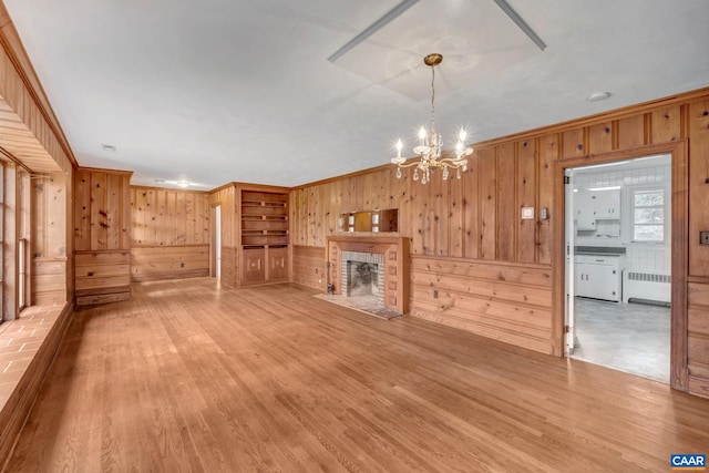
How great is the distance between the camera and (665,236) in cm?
529

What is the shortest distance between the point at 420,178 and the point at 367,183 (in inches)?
46.1

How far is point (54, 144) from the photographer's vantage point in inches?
133

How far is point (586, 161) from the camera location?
3051 millimetres

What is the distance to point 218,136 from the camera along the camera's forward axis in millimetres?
3656

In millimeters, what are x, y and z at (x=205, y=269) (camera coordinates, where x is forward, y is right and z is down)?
(8805, -4330, 966)

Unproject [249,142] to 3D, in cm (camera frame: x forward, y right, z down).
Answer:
(388, -134, -120)

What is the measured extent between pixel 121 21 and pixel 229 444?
2502 mm

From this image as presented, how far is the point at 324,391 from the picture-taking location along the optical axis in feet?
8.19

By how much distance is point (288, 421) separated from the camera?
2102 mm

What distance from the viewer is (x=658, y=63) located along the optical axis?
2039mm

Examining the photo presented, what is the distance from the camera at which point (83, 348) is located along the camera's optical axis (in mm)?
3357

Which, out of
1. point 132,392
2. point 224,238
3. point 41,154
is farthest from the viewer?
point 224,238

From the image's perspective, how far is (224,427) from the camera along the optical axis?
2043mm

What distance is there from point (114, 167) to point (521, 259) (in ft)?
21.7

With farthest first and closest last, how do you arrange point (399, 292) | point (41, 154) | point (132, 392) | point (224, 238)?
point (224, 238)
point (399, 292)
point (41, 154)
point (132, 392)

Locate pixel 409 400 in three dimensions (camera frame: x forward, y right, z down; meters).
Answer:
(2.37, 0.43, 1.28)

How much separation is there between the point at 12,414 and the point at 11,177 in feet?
9.42

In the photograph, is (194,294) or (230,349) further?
(194,294)

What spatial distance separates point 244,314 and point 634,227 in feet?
23.5

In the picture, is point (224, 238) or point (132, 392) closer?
point (132, 392)

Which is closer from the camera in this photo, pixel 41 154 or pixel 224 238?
pixel 41 154

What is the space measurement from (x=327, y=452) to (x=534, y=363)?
2.33 m
